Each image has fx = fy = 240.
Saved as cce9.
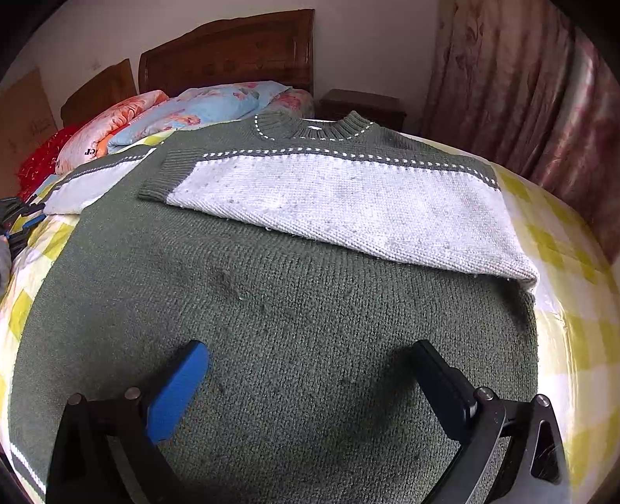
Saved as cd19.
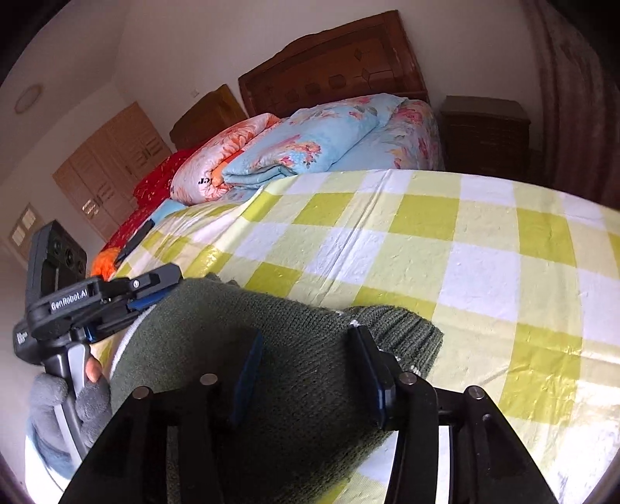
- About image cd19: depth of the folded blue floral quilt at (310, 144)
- 68.8 centimeters.
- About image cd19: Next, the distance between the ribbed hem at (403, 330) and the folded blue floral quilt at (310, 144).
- 72.0 centimeters.
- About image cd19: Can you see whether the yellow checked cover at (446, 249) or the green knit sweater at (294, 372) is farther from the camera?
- The yellow checked cover.
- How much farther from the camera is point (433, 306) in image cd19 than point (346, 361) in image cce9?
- 3.3 centimeters.
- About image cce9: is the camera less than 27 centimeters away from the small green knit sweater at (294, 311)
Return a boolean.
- True
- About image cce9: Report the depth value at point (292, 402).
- 9.0 centimeters.
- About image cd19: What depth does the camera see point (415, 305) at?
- 14.2 centimeters.
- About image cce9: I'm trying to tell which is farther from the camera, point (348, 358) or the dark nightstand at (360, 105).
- The dark nightstand at (360, 105).
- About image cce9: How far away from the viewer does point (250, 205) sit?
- 15.5 centimeters.
